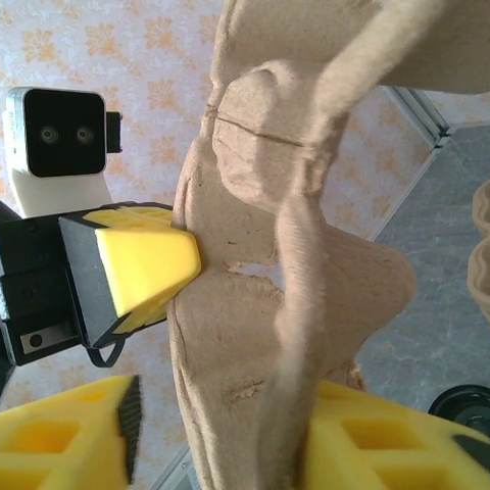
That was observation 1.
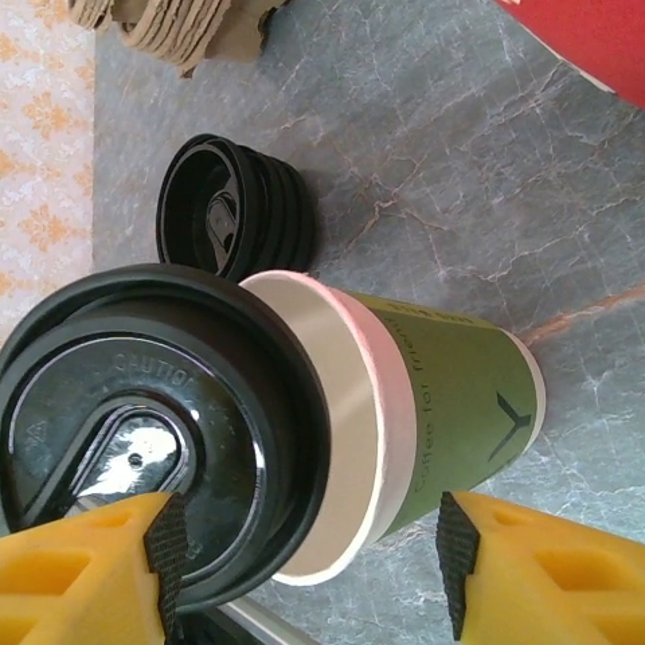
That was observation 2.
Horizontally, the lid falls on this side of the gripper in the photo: left
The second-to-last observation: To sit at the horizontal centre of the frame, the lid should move left.
